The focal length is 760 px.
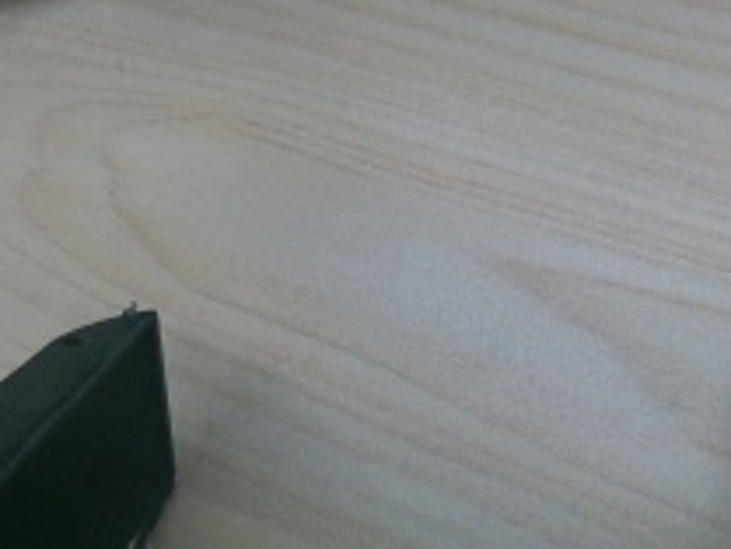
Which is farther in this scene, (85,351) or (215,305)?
(215,305)

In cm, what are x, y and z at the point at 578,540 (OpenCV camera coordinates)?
(2.8, 3.5, 9.7)

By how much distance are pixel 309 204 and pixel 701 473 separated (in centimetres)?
7.2

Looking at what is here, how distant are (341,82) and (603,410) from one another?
0.242 feet

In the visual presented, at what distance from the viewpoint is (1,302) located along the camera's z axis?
0.398 feet

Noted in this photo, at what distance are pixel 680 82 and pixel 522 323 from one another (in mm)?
57

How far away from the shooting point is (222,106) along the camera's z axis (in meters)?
0.138

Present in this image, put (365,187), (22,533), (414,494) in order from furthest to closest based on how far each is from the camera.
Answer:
(365,187)
(414,494)
(22,533)

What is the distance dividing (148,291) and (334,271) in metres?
0.029

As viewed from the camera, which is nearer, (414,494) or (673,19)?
(414,494)

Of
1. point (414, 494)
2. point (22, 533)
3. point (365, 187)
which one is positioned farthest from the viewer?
point (365, 187)

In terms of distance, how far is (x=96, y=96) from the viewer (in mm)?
141

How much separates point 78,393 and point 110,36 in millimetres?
97

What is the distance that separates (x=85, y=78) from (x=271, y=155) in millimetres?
40

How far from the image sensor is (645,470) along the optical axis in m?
0.100

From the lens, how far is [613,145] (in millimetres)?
127

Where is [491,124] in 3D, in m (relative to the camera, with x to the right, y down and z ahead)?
(0.022, -0.026, 0.131)

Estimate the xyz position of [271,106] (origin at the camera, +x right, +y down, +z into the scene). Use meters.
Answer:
(-0.016, -0.030, 0.137)

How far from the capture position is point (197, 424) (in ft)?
0.358

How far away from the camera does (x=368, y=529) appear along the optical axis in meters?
0.100

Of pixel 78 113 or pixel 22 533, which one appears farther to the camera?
pixel 78 113

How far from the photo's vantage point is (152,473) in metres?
0.087

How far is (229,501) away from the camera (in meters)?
0.103
